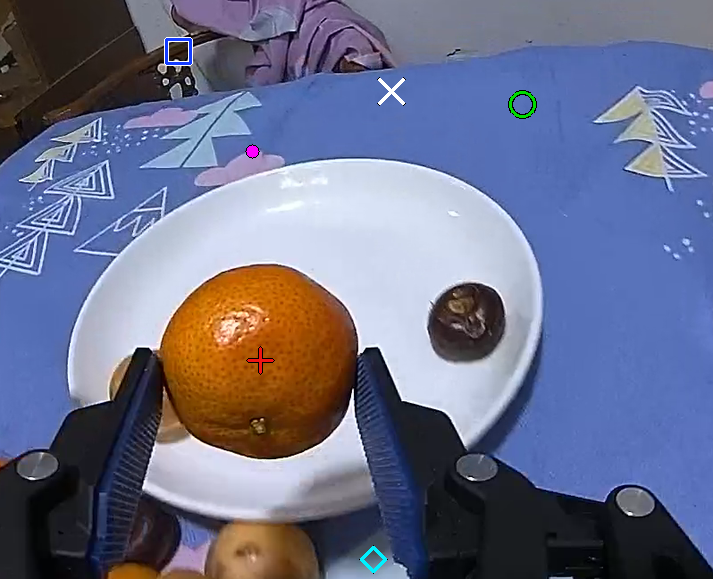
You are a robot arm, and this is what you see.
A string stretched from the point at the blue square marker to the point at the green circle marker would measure 90.6 centimeters.
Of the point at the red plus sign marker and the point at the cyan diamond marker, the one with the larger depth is the point at the cyan diamond marker.
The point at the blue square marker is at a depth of 108.7 centimeters.
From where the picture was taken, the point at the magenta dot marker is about 47.5 centimeters away.
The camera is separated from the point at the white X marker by 50.2 centimeters.
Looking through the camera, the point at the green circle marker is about 45.4 centimeters away.
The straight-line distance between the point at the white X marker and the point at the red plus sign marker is 44.3 centimeters.
